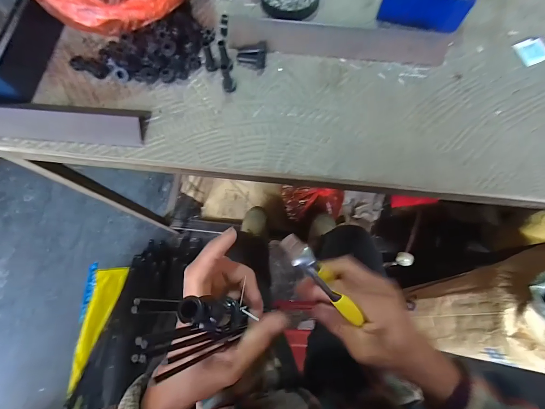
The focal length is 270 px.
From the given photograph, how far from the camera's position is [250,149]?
1.080ft

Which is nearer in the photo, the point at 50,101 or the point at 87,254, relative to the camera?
the point at 50,101

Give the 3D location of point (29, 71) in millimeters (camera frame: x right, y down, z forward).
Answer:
(-371, -204, 420)

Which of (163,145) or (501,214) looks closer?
(163,145)

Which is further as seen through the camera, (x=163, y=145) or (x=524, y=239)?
(x=524, y=239)

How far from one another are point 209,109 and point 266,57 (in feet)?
0.352

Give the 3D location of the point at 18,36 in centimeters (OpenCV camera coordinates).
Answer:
(-36.7, -24.3, 39.7)

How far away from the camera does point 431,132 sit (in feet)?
1.099

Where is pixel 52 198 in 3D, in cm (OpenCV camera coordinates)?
(-97.7, -2.7, 122.1)

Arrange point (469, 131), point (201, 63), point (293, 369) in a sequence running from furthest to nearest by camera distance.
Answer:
1. point (293, 369)
2. point (201, 63)
3. point (469, 131)

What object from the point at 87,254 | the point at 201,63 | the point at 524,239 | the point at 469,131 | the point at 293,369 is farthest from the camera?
the point at 87,254

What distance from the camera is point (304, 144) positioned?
332 mm

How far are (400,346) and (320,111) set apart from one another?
0.266m

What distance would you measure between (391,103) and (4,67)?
536mm

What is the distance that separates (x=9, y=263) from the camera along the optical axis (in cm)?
115.7

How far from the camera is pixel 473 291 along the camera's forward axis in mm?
575

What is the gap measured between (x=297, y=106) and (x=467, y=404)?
0.348 meters

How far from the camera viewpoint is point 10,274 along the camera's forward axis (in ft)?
3.773

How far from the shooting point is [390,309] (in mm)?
238

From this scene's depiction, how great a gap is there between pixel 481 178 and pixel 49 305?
57.84 inches

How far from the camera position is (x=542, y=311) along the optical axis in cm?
37.3

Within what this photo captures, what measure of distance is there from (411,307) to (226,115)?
701 mm

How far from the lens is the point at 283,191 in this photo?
1015mm
